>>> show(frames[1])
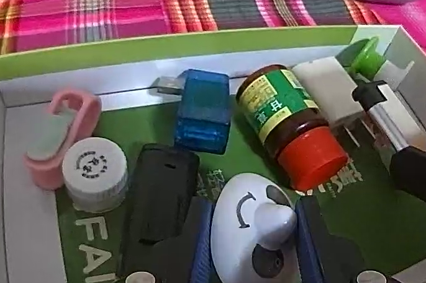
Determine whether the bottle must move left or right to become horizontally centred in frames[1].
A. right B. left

B

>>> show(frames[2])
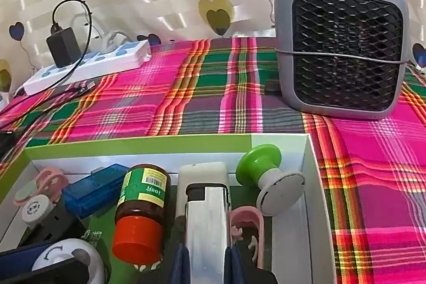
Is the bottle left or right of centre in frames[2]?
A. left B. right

A

